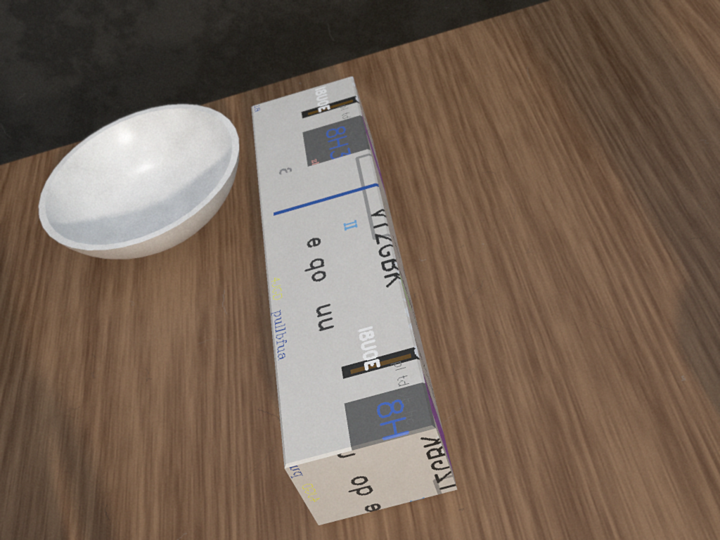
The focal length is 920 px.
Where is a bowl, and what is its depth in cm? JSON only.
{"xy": [142, 182], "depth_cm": 42.8}
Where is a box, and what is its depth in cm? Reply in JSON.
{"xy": [342, 313], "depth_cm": 29.7}
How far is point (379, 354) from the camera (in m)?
0.282
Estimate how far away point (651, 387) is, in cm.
29.3
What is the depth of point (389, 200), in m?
0.383
